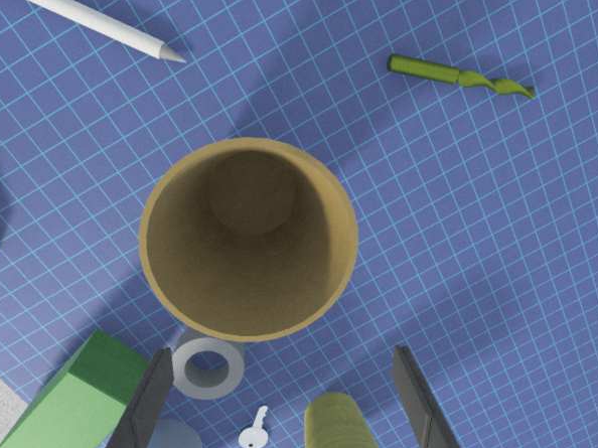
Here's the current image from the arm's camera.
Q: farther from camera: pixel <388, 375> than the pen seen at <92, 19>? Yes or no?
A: yes
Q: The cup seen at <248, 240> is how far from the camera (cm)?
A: I'd estimate 25.3 centimetres.
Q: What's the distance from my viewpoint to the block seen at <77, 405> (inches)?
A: It's about 9.3 inches away.
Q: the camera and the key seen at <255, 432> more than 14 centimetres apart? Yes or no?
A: yes
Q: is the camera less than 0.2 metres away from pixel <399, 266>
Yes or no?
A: no
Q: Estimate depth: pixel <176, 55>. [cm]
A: It's 22.0 centimetres away.
